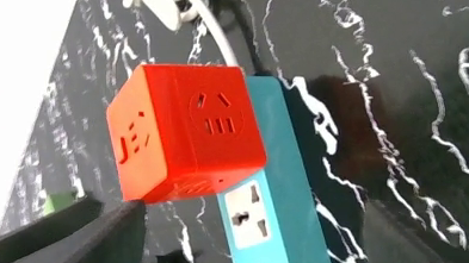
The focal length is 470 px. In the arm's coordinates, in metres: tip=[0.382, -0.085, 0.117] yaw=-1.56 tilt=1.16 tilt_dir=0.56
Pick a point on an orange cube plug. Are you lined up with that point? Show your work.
Orange cube plug: at (186, 142)
Spot straight below the gripper: (424, 194)
Error right in the picture: about -0.076 m
Error up in the picture: about 0.026 m
Picture right, in the arm's axes = (cos(yaw), sin(yaw)) = (cos(-1.56), sin(-1.56)) = (0.011, -1.000)
Picture up, in the arm's axes = (-sin(yaw), cos(yaw)) = (1.000, 0.011)
Move = error right * picture right + error up * picture up = -0.076 * (0.011, -1.000) + 0.026 * (1.000, 0.011) = (0.025, 0.076) m
Target = tip + move = (0.382, -0.085) + (0.025, 0.076) = (0.407, -0.009) m
Length of the move = sqrt(0.025^2 + 0.076^2) = 0.080 m
Lined up (within 0.02 m)? 0.080 >= 0.02, so no
